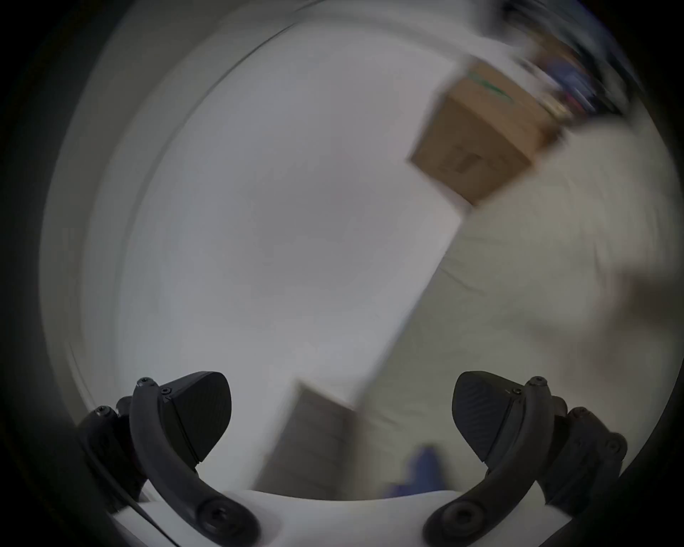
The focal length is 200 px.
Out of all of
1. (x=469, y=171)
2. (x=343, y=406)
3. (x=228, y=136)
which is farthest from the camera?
(x=228, y=136)

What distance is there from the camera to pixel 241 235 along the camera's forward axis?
121.6 centimetres

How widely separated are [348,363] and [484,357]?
35.51 inches

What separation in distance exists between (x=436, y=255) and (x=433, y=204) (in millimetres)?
307

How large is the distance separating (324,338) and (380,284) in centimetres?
46.2

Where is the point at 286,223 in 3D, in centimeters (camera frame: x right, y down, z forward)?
(-33.9, -30.9, 117.6)

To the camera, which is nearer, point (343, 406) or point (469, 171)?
point (469, 171)

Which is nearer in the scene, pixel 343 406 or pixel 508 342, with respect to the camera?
pixel 508 342

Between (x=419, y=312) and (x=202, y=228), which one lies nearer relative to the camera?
(x=419, y=312)

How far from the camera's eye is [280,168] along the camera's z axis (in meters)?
1.16

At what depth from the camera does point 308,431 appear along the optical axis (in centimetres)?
73.9

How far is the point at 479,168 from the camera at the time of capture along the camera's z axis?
0.77 m

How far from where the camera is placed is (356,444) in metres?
0.74

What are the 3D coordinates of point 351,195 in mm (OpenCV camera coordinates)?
(51, -460, 1127)

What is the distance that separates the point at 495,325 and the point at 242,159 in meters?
1.67

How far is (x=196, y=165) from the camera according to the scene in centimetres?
125.2

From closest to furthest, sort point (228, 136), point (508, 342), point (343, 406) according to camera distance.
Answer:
point (508, 342) < point (343, 406) < point (228, 136)

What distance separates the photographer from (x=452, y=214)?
1061 millimetres

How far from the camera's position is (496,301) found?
436mm

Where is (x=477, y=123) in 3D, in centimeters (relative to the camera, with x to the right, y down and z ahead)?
(53.4, -59.7, 53.3)

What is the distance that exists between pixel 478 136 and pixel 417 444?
113.3cm

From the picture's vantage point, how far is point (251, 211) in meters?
1.20

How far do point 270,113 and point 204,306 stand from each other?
1546mm
